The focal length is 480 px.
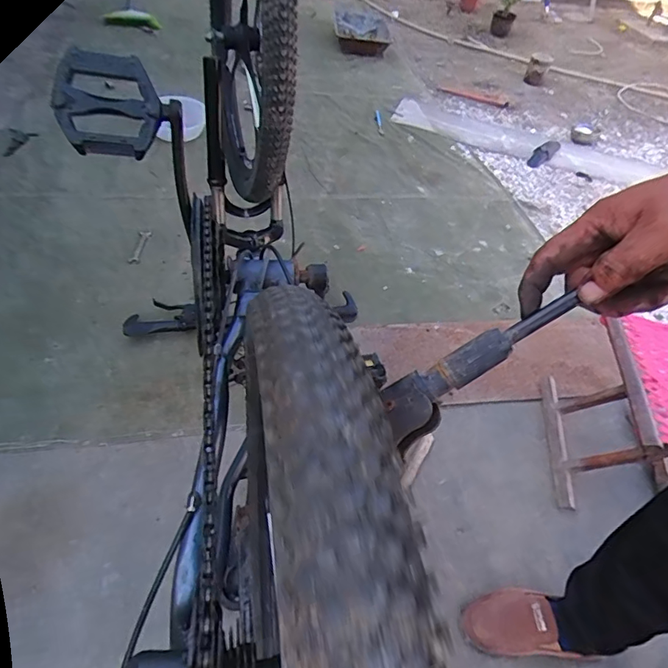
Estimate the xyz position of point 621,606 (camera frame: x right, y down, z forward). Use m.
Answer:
(0.396, 0.375, 0.657)

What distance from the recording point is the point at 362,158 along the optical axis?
6.015 ft

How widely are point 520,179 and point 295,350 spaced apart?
1957 mm

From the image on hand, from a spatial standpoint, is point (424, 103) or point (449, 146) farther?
point (424, 103)

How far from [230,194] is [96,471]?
0.596 m

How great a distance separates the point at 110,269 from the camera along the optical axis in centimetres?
130.9

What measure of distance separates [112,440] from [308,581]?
0.956m

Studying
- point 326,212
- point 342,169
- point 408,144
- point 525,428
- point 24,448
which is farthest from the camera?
point 408,144

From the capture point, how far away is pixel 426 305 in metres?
1.345

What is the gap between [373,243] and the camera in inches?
59.97

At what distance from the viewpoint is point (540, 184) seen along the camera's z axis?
188.8cm

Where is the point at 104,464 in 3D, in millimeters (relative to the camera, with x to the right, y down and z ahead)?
(-446, 254, 927)

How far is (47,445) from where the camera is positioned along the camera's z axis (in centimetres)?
94.1

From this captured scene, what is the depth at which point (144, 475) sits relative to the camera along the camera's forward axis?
93.0cm

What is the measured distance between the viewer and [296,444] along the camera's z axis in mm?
159

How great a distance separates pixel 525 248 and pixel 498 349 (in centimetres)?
136.8

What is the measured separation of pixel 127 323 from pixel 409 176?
3.923ft

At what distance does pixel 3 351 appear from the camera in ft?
3.540

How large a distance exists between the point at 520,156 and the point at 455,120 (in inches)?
14.87

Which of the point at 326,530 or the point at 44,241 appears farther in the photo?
the point at 44,241

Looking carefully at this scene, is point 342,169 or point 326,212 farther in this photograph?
point 342,169

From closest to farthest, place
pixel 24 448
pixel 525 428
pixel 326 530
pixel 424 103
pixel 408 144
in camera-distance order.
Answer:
pixel 326 530 < pixel 24 448 < pixel 525 428 < pixel 408 144 < pixel 424 103

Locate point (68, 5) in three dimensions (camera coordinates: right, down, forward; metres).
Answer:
(-0.991, -1.225, 1.781)
